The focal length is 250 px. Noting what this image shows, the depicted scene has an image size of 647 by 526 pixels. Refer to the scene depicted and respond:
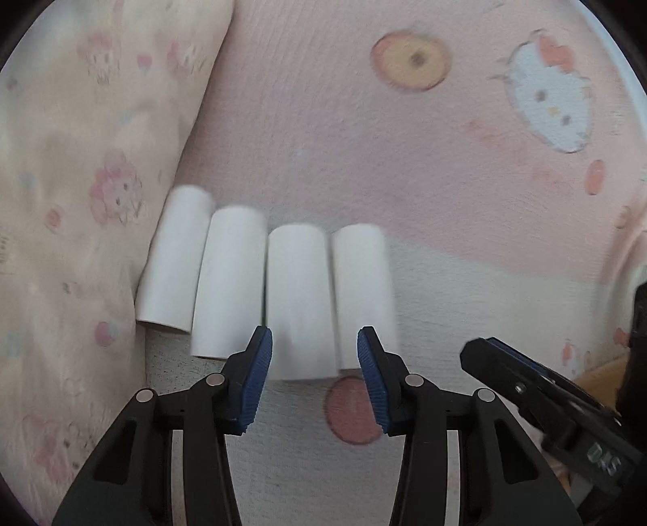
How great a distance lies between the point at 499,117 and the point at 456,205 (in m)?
0.114

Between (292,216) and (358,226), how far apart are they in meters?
0.063

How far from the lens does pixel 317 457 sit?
0.449ft

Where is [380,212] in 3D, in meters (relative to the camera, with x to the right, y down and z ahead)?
(0.059, -0.054, 0.231)

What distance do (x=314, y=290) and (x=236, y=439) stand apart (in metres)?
0.117

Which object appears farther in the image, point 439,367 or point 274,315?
point 439,367

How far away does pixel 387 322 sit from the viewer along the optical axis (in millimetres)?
157

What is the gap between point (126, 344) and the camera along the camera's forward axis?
0.103 metres

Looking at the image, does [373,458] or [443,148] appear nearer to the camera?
[373,458]

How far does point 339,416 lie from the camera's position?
0.502ft

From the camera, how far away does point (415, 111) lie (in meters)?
0.181

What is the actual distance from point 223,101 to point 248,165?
0.238ft

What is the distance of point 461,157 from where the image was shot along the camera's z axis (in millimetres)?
200

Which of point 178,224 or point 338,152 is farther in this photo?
point 338,152

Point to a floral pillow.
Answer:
(81,202)

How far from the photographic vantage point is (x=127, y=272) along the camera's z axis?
108 mm

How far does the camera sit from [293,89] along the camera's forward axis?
18.0cm

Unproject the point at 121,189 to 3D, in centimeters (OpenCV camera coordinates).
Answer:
(-10.8, -4.3, 9.8)
